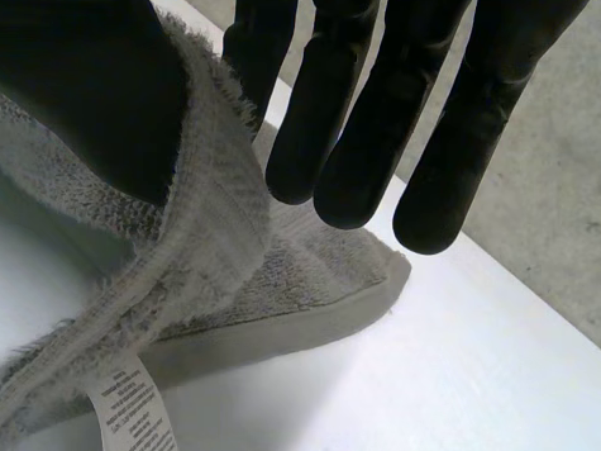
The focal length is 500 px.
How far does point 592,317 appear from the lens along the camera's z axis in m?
0.631

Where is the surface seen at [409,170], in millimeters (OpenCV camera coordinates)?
(149, -75, 696)

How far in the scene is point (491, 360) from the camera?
0.483 m

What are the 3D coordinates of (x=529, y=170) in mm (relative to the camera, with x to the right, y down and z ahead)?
(283, -68, 634)

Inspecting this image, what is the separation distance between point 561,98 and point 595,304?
0.838 feet

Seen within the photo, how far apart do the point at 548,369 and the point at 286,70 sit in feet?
1.706

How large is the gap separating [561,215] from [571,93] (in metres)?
0.146

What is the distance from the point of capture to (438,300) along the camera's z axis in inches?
19.92

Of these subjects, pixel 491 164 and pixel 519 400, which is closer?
pixel 519 400

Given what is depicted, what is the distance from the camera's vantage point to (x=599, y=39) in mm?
583

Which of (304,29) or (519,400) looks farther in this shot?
(304,29)

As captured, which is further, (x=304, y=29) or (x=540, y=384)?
(x=304, y=29)

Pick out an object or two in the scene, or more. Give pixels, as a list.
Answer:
- label (133, 436)

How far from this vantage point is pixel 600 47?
0.583 meters

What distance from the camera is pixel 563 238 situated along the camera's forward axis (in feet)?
2.070

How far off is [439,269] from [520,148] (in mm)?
201

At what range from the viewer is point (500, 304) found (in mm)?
580

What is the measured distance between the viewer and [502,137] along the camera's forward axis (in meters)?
0.639
